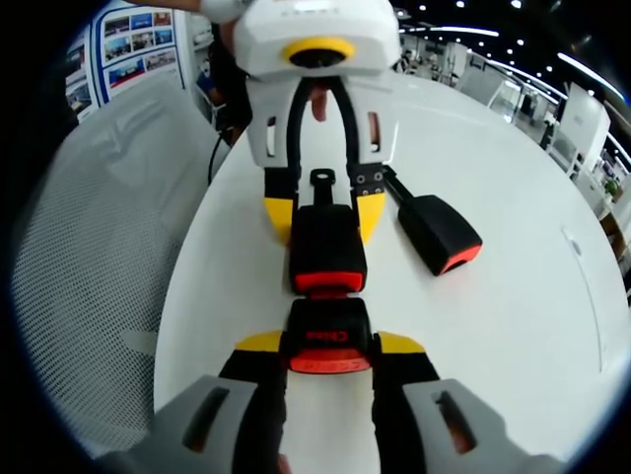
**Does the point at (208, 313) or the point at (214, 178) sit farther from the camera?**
Looks like the point at (214, 178).

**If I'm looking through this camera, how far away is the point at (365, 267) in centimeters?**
Around 12.7 centimetres.

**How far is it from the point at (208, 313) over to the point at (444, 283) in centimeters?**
18.4 centimetres or so.

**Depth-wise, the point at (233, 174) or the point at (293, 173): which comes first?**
The point at (293, 173) is in front.

